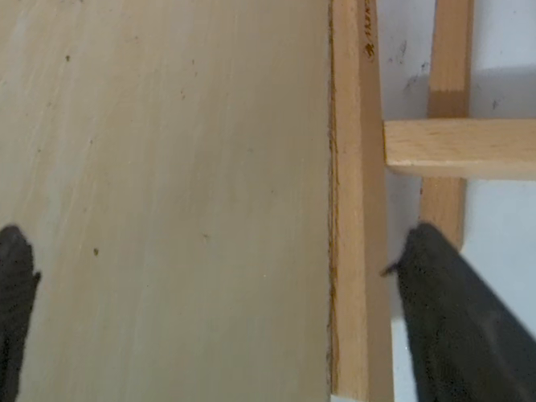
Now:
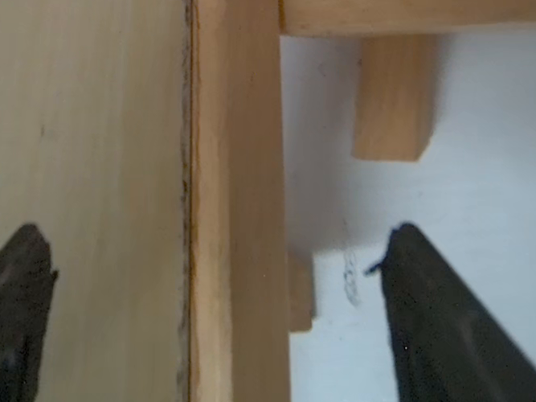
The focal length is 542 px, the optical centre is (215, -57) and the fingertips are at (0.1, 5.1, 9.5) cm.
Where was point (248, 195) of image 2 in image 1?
[370, 248]
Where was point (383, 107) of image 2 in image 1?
[436, 219]
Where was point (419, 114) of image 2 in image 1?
[456, 226]
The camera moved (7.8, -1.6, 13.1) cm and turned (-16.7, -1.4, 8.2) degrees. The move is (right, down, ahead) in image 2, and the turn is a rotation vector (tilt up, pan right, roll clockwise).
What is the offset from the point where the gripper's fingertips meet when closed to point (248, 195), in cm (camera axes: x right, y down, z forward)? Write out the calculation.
Match in image 1: (370, 248)
Lens distortion: small, but non-square pixels can throw off triangulation
Estimated depth ≈ 12.8 cm
Right of the camera ≈ 0.8 cm
Down from the camera ≈ 5.6 cm
Offset = (right, down, depth) - fingertips = (0.8, 5.6, 12.8) - (0.1, 5.1, 9.5) = (0.7, 0.5, 3.3) cm
If I closed now, would that point be between the fingertips? no
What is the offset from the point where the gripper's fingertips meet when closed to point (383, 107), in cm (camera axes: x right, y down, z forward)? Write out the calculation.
Match in image 1: (436, 219)
Lens distortion: small, but non-square pixels can throw off triangulation
Estimated depth ≈ 15.1 cm
Right of the camera ≈ 4.7 cm
Down from the camera ≈ 4.3 cm
Offset = (right, down, depth) - fingertips = (4.7, 4.3, 15.1) - (0.1, 5.1, 9.5) = (4.6, -0.8, 5.6) cm
If I closed now, would that point be between the fingertips? no
